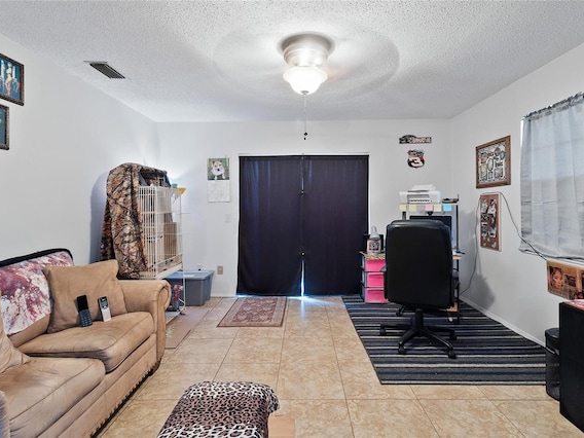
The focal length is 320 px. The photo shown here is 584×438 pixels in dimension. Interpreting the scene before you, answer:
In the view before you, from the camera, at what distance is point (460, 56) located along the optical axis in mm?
2604

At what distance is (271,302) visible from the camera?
14.2 feet

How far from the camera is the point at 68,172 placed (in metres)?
2.82

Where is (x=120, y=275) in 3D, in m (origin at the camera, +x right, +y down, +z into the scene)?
(-1.64, 0.54, 3.03)

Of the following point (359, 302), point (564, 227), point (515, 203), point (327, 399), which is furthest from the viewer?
point (359, 302)

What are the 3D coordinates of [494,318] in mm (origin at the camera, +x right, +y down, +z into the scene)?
(2258, 1110, 3576)

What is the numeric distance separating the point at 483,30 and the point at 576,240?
1737mm

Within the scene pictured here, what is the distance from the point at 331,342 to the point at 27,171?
291 centimetres

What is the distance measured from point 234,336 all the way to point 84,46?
2793mm

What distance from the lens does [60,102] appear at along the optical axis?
2.72 meters

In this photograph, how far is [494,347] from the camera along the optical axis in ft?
9.45

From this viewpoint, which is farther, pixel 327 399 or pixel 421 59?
pixel 421 59

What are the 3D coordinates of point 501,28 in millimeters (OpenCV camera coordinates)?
(1440, -1313, 2202)

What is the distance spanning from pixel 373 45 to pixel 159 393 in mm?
2969

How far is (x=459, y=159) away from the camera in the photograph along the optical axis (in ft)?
14.3

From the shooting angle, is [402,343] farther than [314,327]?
No

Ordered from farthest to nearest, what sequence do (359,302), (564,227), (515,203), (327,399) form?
(359,302)
(515,203)
(564,227)
(327,399)

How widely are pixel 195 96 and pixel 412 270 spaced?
9.36 feet

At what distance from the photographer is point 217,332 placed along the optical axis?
130 inches

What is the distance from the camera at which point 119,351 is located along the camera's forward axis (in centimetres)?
191

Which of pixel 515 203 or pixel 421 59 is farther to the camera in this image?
pixel 515 203

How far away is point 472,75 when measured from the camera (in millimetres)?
3020

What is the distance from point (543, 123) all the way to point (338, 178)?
236cm
